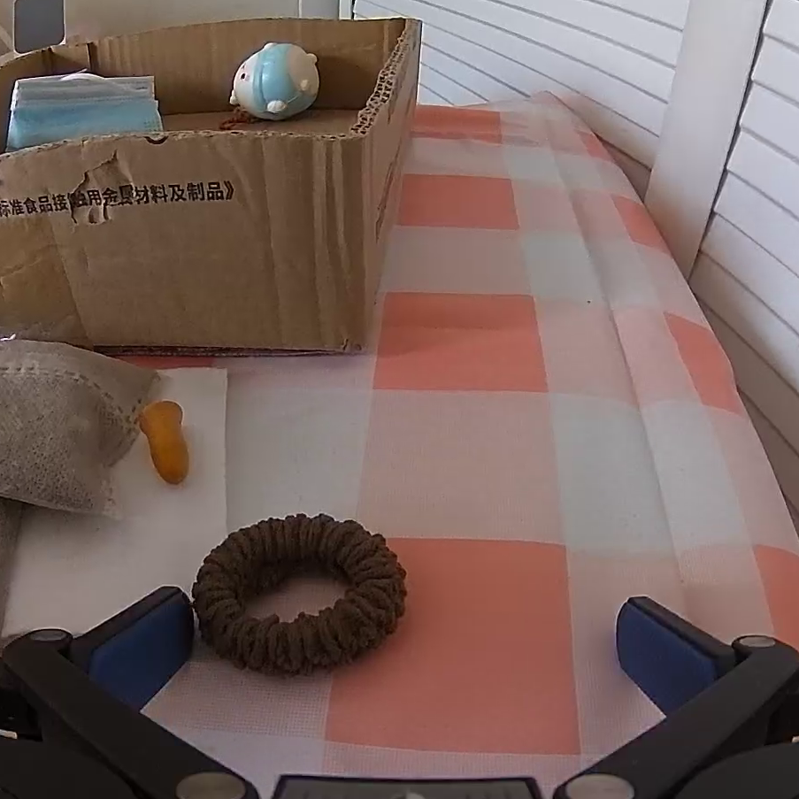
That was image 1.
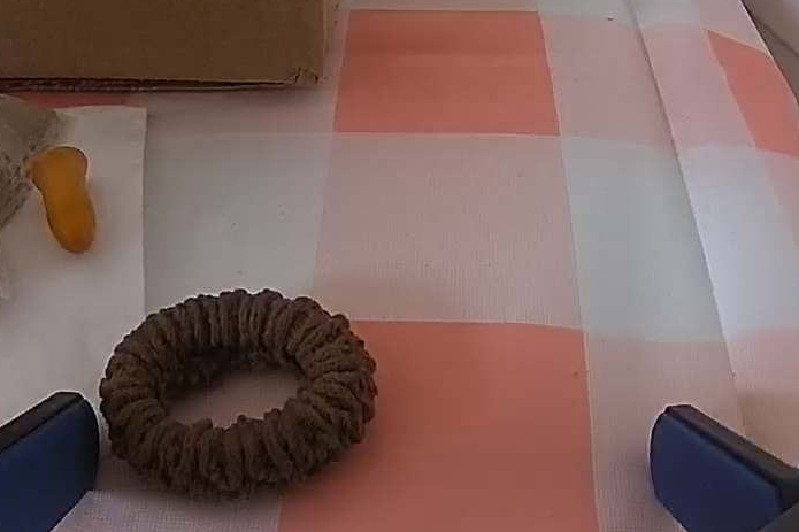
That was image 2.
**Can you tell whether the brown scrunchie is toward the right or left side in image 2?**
left

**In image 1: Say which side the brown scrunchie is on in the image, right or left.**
left

